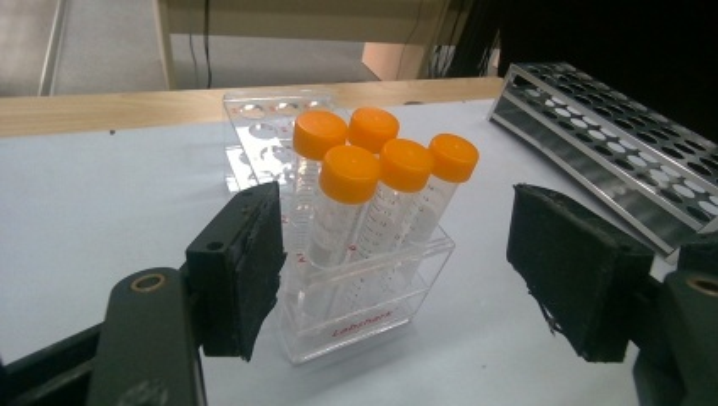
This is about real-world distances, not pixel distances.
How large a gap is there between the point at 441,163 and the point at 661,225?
0.295 metres

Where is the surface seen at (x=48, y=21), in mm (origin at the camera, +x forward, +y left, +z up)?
(1901, 1609, 945)

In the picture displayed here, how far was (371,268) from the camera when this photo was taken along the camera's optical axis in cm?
15.7

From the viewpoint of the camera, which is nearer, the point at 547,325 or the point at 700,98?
the point at 547,325

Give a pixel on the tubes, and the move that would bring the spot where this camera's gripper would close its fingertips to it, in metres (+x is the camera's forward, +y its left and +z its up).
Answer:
(351, 175), offset (0.010, 0.013, 0.016)

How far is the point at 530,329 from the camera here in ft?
0.782

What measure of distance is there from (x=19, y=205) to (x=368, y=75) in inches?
84.32

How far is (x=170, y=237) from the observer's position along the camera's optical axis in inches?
9.22

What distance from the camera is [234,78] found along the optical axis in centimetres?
182.9

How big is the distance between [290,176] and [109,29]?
241.4cm

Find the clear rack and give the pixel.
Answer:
(364, 323)

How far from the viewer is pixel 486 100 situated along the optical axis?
50.4 centimetres

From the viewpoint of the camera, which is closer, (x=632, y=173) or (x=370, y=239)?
(x=370, y=239)

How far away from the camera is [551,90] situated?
15.05 inches

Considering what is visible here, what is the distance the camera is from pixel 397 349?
209mm

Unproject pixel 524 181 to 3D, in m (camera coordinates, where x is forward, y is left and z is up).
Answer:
(0.371, -0.169, 0.020)

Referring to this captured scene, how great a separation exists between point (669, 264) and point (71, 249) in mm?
452

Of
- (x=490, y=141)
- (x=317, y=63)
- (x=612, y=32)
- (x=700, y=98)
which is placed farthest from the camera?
(x=317, y=63)

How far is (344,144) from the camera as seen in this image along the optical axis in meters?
0.144
